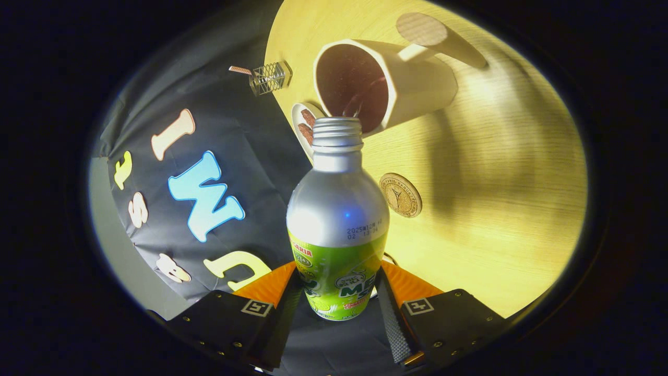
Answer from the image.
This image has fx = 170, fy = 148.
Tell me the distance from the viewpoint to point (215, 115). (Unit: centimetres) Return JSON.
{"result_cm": 50.4}
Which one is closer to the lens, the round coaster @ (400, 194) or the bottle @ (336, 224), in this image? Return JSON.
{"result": "bottle"}
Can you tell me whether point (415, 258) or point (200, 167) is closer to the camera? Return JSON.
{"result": "point (415, 258)"}
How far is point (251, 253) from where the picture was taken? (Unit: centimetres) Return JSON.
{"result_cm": 60.8}
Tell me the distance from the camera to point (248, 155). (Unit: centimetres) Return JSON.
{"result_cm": 57.9}
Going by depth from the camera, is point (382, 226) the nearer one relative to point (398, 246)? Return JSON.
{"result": true}
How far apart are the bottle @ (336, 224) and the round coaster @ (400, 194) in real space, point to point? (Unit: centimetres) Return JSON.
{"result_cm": 22.7}
